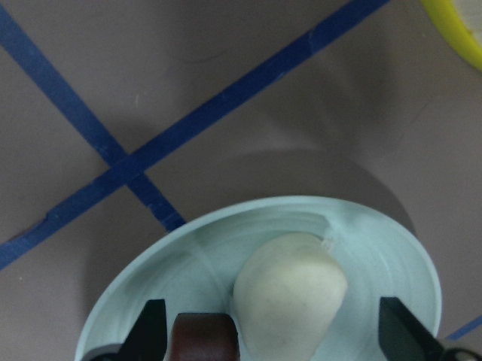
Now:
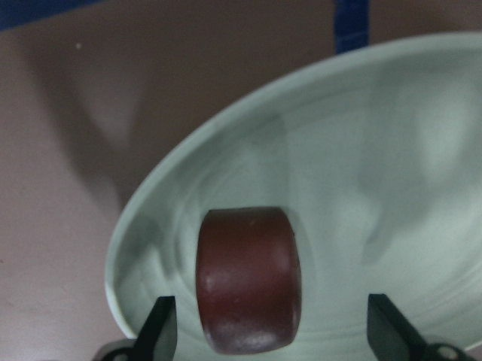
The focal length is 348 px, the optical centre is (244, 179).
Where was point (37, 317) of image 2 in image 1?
out of view
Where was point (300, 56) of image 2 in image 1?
[149, 235]
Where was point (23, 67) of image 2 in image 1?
[1, 295]
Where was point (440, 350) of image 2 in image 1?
on the gripper
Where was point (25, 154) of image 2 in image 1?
[16, 341]
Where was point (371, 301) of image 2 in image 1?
on the gripper
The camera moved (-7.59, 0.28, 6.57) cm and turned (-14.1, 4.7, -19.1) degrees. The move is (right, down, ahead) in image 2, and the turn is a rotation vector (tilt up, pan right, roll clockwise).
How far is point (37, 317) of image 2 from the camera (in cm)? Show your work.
Same point in image 1: out of view, so can't triangulate
Estimated depth ≈ 17.3 cm
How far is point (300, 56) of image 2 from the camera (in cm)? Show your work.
Same point in image 1: (149, 235)
Lens distortion: small
With the camera's turn undone = (149, 235) rotated by (14.1, -4.7, 19.1) degrees = (118, 111)
Disparity in x = 118 − 300 = -182 px
Pixels from centre = 118 − 244 = -126 px
Depth = (focal length × move right − pixels from centre × move ahead) ÷ disparity = (348 × (-7.59) − (-126) × 6.57) ÷ (-182) = (-2641.32 − (-827.82)) ÷ (-182) = -1813.5 ÷ (-182) = 10.0 cm
